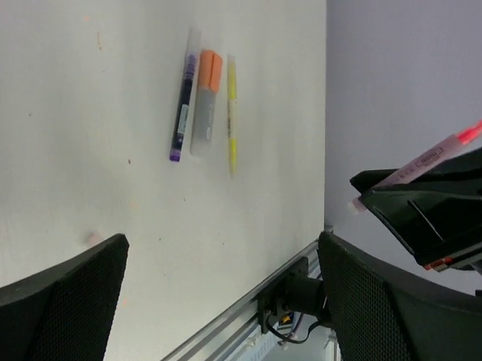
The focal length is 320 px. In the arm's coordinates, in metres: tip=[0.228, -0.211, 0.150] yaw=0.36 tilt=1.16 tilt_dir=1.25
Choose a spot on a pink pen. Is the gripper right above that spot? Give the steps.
Pink pen: pixel (451, 145)
Where the gripper would land: (55, 214)
Gap right in the picture ~ 0.124 m
Gap up in the picture ~ 0.046 m
Picture right, in the arm's axes = (cos(yaw), sin(yaw)) = (cos(0.36), sin(0.36)) = (0.936, 0.352)
Picture up, in the arm's axes = (-sin(yaw), cos(yaw)) = (-0.352, 0.936)
Move = gap right * picture right + gap up * picture up = 0.124 * (0.936, 0.352) + 0.046 * (-0.352, 0.936) = (0.100, 0.087) m
New position = tip + move = (0.228, -0.211) + (0.100, 0.087) = (0.328, -0.124) m
Distance to move = sqrt(0.100**2 + 0.087**2) = 0.133 m
Lined up (within 0.02 m)? 0.133 >= 0.02, so no
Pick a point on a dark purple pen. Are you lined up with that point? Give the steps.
Dark purple pen: pixel (194, 42)
Where the gripper would land: (55, 214)
Gap right in the picture ~ 0.154 m
Gap up in the picture ~ 0.166 m
Picture right, in the arm's axes = (cos(yaw), sin(yaw)) = (cos(0.36), sin(0.36)) = (0.936, 0.352)
Picture up, in the arm's axes = (-sin(yaw), cos(yaw)) = (-0.352, 0.936)
Move = gap right * picture right + gap up * picture up = 0.154 * (0.936, 0.352) + 0.166 * (-0.352, 0.936) = (0.086, 0.210) m
New position = tip + move = (0.228, -0.211) + (0.086, 0.210) = (0.314, -0.001) m
Distance to move = sqrt(0.086**2 + 0.210**2) = 0.227 m
Lined up (within 0.02 m)? 0.227 >= 0.02, so no
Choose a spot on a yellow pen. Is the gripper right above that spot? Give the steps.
Yellow pen: pixel (232, 75)
Where the gripper would land: (55, 214)
Gap right in the picture ~ 0.227 m
Gap up in the picture ~ 0.149 m
Picture right, in the arm's axes = (cos(yaw), sin(yaw)) = (cos(0.36), sin(0.36)) = (0.936, 0.352)
Picture up, in the arm's axes = (-sin(yaw), cos(yaw)) = (-0.352, 0.936)
Move = gap right * picture right + gap up * picture up = 0.227 * (0.936, 0.352) + 0.149 * (-0.352, 0.936) = (0.160, 0.219) m
New position = tip + move = (0.228, -0.211) + (0.160, 0.219) = (0.388, 0.008) m
Distance to move = sqrt(0.160**2 + 0.219**2) = 0.271 m
Lined up (within 0.02 m)? 0.271 >= 0.02, so no
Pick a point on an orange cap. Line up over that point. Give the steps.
Orange cap: pixel (210, 71)
Where the gripper would land: (55, 214)
Gap right in the picture ~ 0.168 m
Gap up in the picture ~ 0.138 m
Picture right, in the arm's axes = (cos(yaw), sin(yaw)) = (cos(0.36), sin(0.36)) = (0.936, 0.352)
Picture up, in the arm's axes = (-sin(yaw), cos(yaw)) = (-0.352, 0.936)
Move = gap right * picture right + gap up * picture up = 0.168 * (0.936, 0.352) + 0.138 * (-0.352, 0.936) = (0.109, 0.188) m
New position = tip + move = (0.228, -0.211) + (0.109, 0.188) = (0.337, -0.023) m
Distance to move = sqrt(0.109**2 + 0.188**2) = 0.217 m
Lined up before the move (within 0.02 m)? 0.217 >= 0.02, so no
